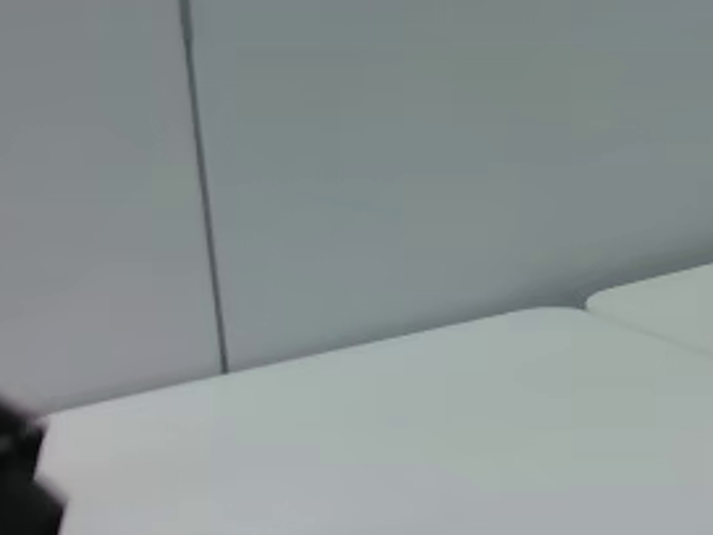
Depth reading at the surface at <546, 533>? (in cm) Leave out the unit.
61.5
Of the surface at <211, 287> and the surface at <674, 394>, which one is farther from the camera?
surface at <211, 287>
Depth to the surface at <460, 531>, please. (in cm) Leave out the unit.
62.9
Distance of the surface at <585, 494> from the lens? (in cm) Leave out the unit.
64.8
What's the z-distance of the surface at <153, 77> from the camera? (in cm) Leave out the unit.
83.4
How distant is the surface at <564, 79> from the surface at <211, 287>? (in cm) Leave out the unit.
24.5
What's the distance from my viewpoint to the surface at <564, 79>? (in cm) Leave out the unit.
93.3
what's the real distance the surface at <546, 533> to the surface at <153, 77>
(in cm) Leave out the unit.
34.7
